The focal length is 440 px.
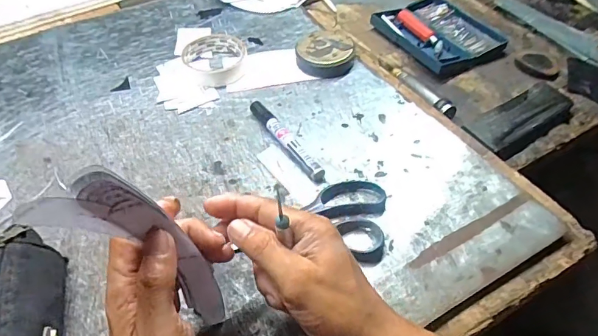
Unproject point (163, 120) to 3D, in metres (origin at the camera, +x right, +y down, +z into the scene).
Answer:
(-0.161, -0.057, 0.523)

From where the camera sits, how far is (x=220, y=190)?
1.490 feet

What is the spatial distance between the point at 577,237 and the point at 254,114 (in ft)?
1.149

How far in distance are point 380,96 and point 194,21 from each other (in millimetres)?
317

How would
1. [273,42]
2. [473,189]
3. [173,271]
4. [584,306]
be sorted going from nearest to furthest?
[173,271] < [473,189] < [273,42] < [584,306]

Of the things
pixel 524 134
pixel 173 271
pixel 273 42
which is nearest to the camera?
pixel 173 271

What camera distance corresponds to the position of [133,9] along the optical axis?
2.275 feet

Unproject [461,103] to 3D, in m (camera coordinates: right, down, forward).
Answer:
(0.208, -0.083, 0.564)

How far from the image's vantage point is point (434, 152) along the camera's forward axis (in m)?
0.467

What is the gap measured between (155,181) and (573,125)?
49.9cm

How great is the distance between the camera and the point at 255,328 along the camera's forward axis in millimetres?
357

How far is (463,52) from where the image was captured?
614mm

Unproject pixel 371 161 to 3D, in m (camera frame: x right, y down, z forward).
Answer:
(0.077, -0.007, 0.469)

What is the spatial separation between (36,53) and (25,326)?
0.439 metres

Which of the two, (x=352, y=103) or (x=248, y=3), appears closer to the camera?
(x=352, y=103)

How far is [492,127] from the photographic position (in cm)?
50.9

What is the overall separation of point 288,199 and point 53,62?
1.312 ft

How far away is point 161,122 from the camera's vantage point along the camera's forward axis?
52.0 centimetres

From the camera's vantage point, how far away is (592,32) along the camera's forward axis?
2.268ft

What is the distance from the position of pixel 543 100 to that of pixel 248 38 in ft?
1.308

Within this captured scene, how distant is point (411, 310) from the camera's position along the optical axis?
1.166 feet

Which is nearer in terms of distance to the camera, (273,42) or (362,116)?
(362,116)

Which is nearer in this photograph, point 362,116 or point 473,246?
point 473,246
